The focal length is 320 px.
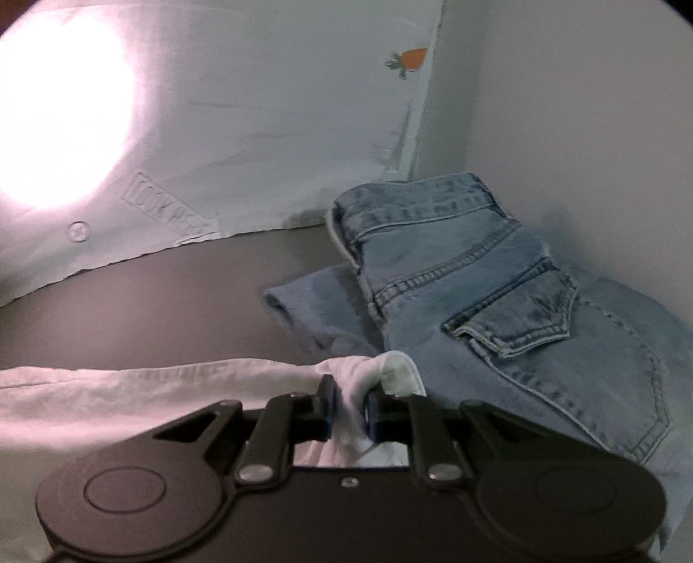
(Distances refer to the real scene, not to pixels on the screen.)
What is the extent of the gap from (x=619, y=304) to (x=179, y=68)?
46.5 cm

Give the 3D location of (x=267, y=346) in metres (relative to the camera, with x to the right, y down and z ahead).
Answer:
(-0.062, 0.034, 0.230)

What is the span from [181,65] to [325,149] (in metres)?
0.193

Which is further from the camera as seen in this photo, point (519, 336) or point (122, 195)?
point (122, 195)

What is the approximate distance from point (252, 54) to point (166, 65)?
3.45 inches

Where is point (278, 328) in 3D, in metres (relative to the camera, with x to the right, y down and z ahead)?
(-0.056, 0.022, 0.244)

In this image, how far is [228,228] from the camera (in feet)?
1.113

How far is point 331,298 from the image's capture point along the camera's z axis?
0.227m

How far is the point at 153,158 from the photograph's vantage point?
0.869ft

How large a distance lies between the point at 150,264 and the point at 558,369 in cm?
36.8

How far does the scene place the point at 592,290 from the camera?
23.3cm

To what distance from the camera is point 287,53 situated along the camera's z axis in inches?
9.96

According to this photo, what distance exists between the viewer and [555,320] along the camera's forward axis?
0.199m

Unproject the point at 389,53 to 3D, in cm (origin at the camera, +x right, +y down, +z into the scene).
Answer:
(4.3, -28.4, 28.9)

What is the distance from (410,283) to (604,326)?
0.170m

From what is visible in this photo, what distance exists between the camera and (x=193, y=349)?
0.219 m

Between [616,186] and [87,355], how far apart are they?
0.531 meters

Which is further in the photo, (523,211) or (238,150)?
(523,211)

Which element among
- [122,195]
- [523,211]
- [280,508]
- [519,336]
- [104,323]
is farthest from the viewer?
[523,211]

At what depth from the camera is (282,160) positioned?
331 millimetres

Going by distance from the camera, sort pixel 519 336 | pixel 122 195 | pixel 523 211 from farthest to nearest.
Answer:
pixel 523 211, pixel 122 195, pixel 519 336

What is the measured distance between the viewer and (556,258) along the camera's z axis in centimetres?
25.9
